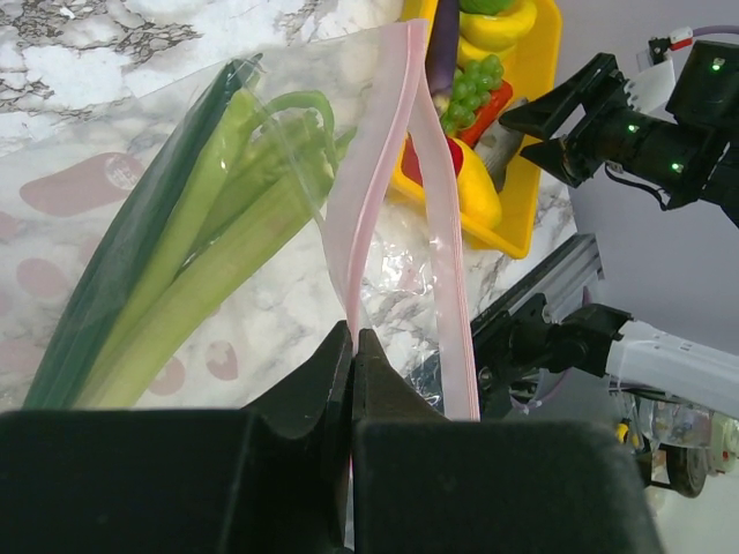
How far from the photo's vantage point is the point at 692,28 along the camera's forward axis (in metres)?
0.602

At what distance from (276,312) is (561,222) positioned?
0.553 meters

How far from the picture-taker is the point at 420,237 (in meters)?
0.530

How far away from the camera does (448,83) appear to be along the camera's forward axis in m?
0.483

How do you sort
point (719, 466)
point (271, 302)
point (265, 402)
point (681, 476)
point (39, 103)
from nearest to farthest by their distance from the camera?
point (265, 402) < point (39, 103) < point (271, 302) < point (719, 466) < point (681, 476)

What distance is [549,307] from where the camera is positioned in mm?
724

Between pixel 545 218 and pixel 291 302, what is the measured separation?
48.4 centimetres

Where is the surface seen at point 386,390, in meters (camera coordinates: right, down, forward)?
(0.003, 0.021, 0.090)

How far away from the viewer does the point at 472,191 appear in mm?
500

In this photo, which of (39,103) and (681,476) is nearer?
(39,103)

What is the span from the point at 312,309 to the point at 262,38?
24.9 cm

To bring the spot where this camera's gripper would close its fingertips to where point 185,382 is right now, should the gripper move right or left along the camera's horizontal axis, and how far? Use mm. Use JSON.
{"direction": "left", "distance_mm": 141}

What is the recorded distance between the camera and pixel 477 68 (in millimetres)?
537

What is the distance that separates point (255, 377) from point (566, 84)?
0.435m

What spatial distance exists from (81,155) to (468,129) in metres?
0.413

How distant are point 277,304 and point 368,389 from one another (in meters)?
0.329

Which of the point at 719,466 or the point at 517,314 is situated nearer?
the point at 517,314

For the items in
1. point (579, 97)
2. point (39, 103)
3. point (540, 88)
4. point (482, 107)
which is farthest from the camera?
point (540, 88)

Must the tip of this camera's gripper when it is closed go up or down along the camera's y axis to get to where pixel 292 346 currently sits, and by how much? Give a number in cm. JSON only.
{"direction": "down", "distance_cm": 4.0}

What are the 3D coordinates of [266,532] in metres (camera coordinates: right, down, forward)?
(-0.011, 0.027, 0.048)

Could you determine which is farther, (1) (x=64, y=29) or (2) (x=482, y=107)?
(2) (x=482, y=107)

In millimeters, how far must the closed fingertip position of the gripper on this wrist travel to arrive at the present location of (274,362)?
273

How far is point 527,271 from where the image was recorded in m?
0.686

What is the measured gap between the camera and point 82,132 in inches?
12.19

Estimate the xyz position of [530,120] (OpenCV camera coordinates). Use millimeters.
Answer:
(176, -180, 500)

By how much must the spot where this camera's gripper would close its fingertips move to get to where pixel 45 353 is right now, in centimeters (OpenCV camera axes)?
(-20.9, 2.8, 14.5)

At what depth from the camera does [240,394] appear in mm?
383
